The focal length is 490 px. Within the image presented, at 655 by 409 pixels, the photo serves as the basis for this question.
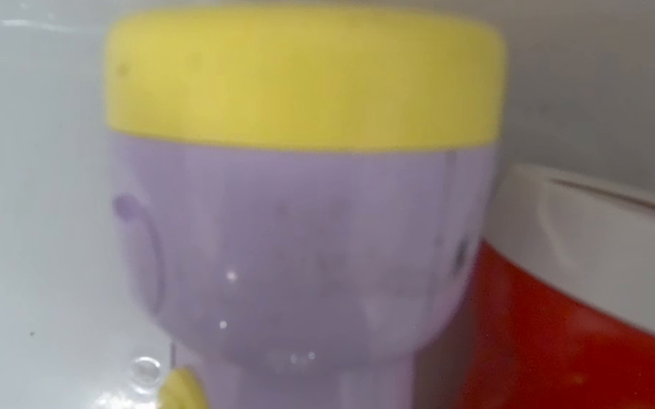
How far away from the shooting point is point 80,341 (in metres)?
0.100

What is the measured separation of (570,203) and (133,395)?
0.092 m

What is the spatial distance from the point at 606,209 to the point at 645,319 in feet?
0.043

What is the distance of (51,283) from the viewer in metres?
0.097

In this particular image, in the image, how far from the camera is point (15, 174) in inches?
3.60

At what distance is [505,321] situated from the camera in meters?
0.072

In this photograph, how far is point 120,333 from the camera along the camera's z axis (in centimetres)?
10.0

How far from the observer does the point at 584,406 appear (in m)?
0.067

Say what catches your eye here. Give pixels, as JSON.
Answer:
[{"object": "lilac flashlight", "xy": [300, 272]}]

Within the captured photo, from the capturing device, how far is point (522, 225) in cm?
7.0

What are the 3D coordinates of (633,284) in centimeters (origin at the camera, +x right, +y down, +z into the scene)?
(3.6, 0.9, 6.2)

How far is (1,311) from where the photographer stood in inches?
3.81

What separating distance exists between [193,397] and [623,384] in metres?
0.054

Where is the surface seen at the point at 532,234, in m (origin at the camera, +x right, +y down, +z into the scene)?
(0.027, 0.004, 0.069)

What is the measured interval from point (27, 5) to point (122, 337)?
0.204 feet
